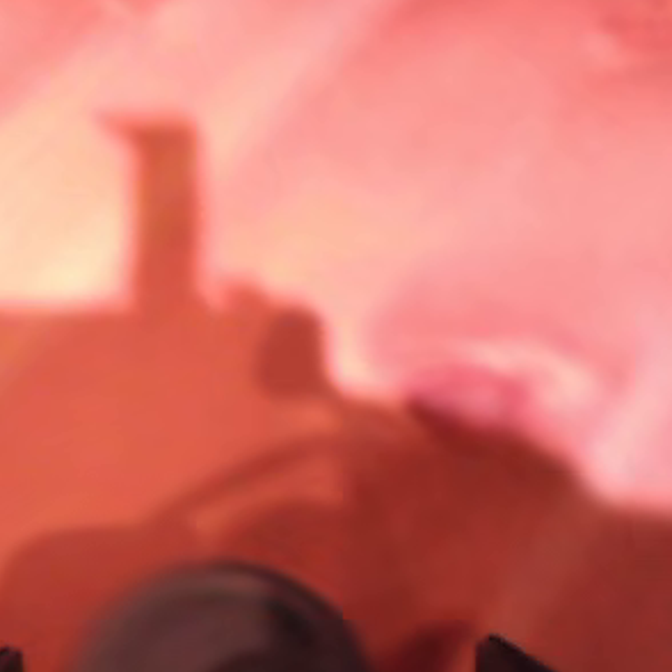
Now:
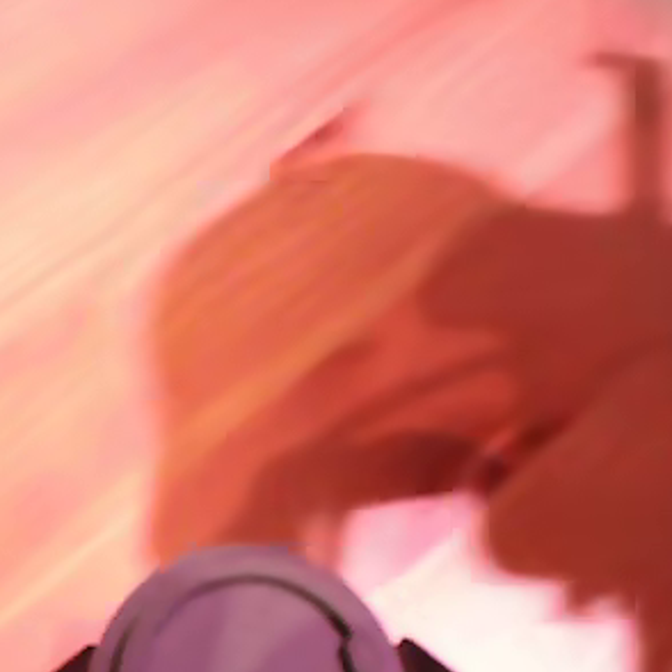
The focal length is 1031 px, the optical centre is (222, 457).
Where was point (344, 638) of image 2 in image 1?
moved
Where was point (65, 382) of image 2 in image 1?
out of view
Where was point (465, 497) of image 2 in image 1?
out of view
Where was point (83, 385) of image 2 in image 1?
out of view
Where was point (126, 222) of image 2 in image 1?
out of view
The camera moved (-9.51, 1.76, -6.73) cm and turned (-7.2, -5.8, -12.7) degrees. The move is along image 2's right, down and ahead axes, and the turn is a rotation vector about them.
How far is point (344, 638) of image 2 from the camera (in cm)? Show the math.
Same point in image 1: it moved, so can't triangulate
Estimated depth ≈ 12.5 cm
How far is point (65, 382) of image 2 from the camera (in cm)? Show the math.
Same point in image 1: out of view, so can't triangulate
Estimated depth ≈ 22.8 cm
